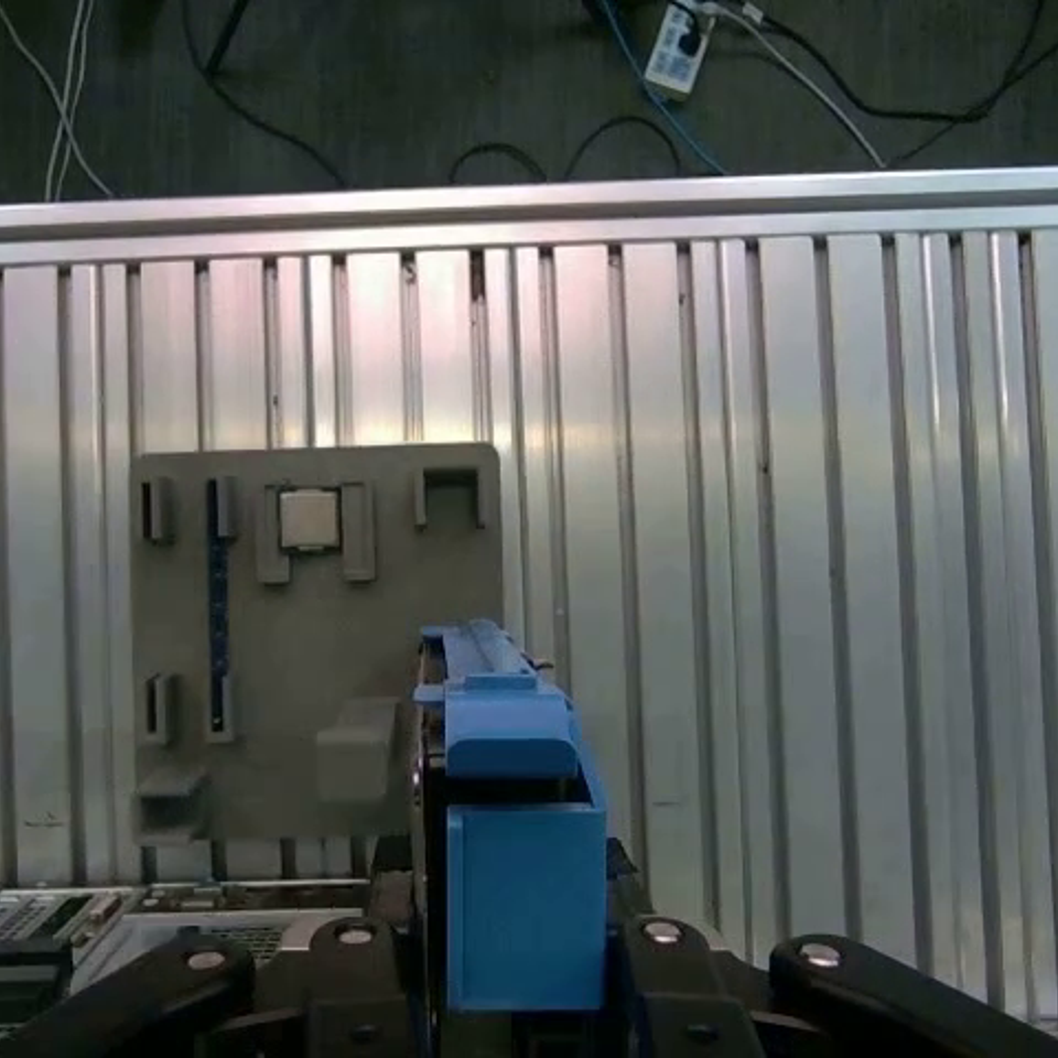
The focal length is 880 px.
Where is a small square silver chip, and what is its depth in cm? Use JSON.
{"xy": [311, 516], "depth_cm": 48.4}
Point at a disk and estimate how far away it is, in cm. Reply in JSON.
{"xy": [508, 873], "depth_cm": 11.3}
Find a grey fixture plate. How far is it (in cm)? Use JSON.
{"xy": [320, 642], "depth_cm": 49.1}
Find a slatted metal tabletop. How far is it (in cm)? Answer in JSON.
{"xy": [836, 554], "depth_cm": 50.3}
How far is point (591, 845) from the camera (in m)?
0.114
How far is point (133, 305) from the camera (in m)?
0.510
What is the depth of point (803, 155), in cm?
136.8
